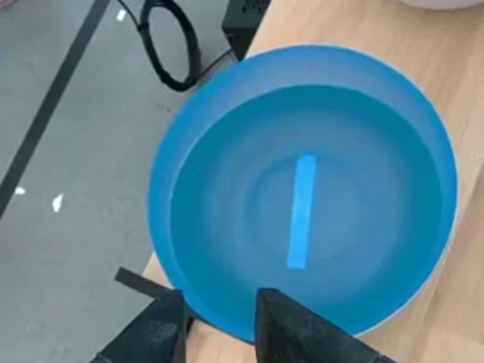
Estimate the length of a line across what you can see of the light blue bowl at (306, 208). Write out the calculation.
Real size ≈ 17.4 cm
Edges: (149, 203), (456, 180)
Apparent size = sqrt((456 - 149)^2 + (203 - 180)^2) = 308 px
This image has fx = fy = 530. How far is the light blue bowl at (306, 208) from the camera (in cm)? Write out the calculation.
Depth = focal length * real size / apparent size = 530 * 17.4 / 308 = 29.9 cm
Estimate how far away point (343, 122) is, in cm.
31.4
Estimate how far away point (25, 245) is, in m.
1.726
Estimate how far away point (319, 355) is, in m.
0.075
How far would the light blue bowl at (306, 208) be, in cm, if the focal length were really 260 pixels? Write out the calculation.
Depth = focal length * real size / apparent size = 260 * 17.4 / 308 = 14.7 cm
